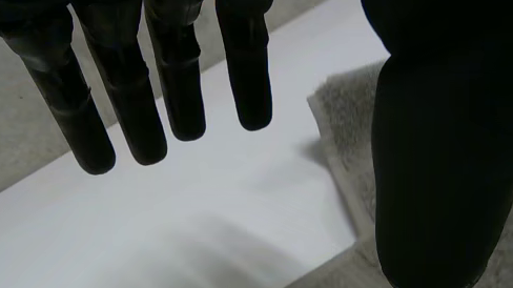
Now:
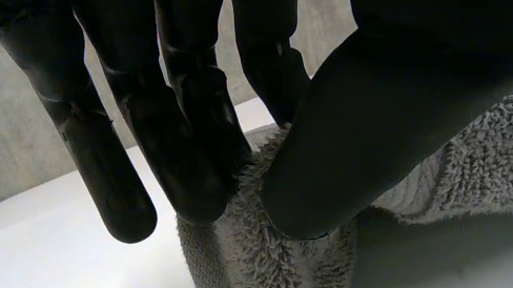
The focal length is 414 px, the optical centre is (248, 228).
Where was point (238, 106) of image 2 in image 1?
[23, 181]
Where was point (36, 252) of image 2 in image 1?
out of view
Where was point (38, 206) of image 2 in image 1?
out of view
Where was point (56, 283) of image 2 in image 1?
out of view
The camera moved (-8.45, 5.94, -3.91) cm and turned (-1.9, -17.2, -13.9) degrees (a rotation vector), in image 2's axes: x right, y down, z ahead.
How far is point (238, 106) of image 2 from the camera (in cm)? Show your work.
In image 1: (23, 181)
Lens distortion: small
Without the rotation = (23, 181) rotated by (1.9, 17.2, 13.9) degrees = (180, 139)
Disparity in x = 180 − 238 = -58 px
Pixels from centre = 180 − 248 = -68 px
Depth = (focal length × move right − pixels from centre × move ahead) / disparity = (414 × (-8.45) − (-68) × (-3.91)) / (-58) = (-3498.3 − 265.88) / (-58) = -3764.18 / (-58) = 64.9 cm
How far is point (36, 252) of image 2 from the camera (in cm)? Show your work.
In image 1: out of view, so can't triangulate
Depth by eye ≈ 39.4 cm
